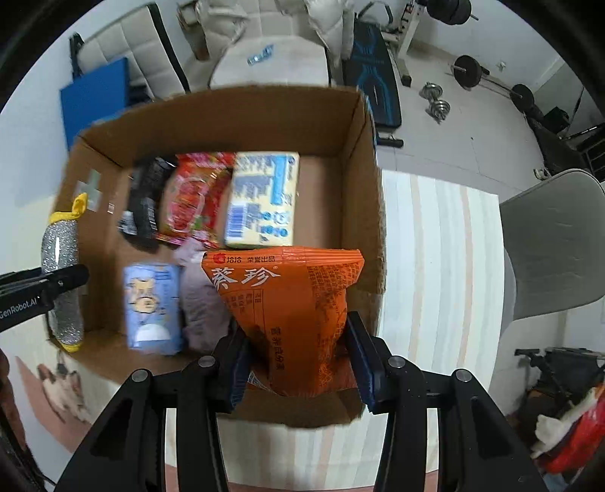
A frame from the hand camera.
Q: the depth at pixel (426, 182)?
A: Approximately 25 cm
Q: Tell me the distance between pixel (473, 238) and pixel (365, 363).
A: Approximately 28 cm
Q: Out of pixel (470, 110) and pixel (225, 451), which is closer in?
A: Pixel (225, 451)
